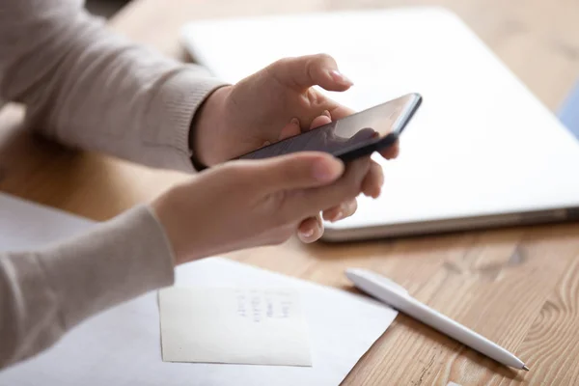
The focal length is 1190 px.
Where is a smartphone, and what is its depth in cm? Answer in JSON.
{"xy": [350, 132], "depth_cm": 62.1}
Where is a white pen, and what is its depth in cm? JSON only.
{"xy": [428, 315], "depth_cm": 67.8}
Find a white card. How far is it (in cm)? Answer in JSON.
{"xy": [233, 325], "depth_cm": 67.0}
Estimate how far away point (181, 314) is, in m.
0.674
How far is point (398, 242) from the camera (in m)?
0.738
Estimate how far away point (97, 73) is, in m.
0.786
